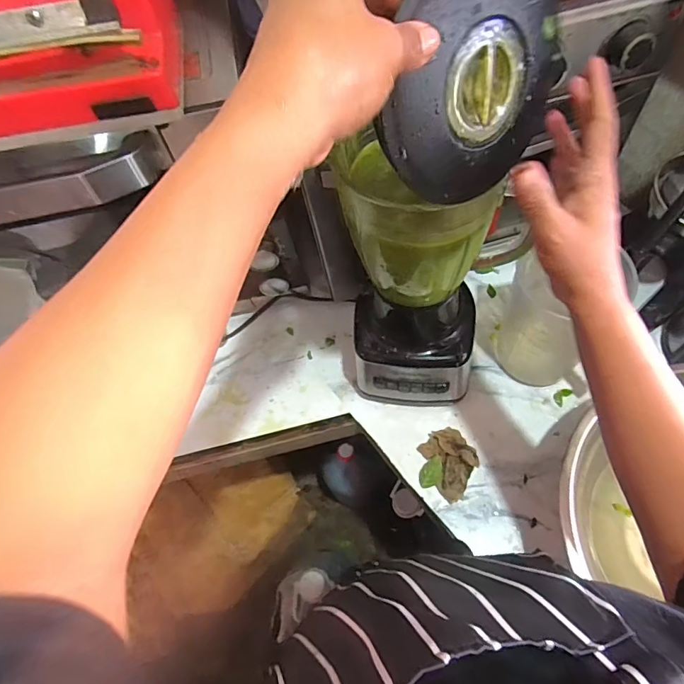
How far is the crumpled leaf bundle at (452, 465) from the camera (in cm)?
61.8
